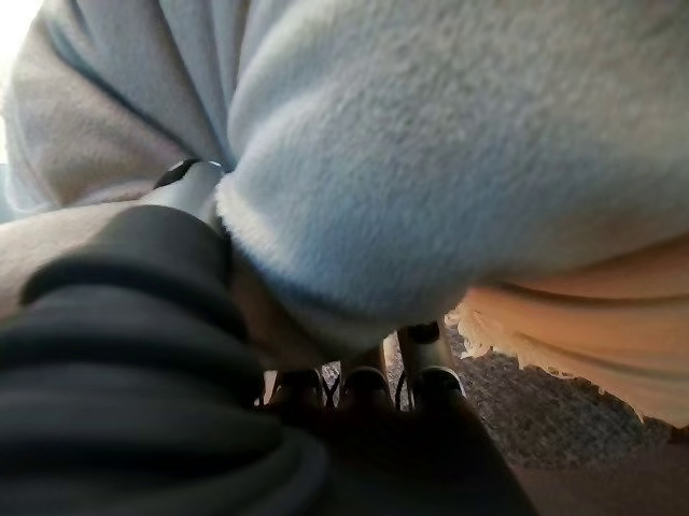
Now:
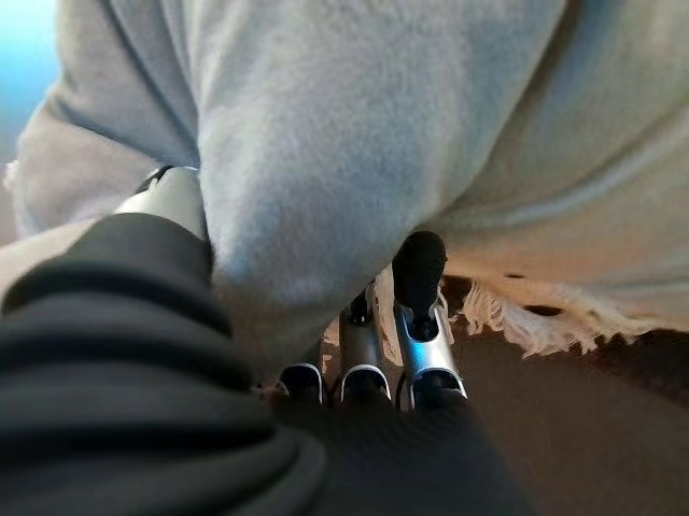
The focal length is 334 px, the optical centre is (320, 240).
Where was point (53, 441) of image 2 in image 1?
on the gripper
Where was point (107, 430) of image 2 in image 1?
on the gripper
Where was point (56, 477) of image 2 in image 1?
on the gripper
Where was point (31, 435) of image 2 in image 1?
on the gripper
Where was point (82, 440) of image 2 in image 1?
on the gripper
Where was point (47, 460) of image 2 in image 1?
on the gripper
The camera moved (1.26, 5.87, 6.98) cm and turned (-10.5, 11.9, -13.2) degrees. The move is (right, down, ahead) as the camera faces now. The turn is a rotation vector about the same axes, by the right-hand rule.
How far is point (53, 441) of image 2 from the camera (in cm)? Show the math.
Same point in image 1: it moves with the camera, so can't triangulate
Depth by eye ≈ 3.8 cm
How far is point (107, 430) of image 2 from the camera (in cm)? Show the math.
Same point in image 1: it moves with the camera, so can't triangulate
Depth by eye ≈ 4.1 cm
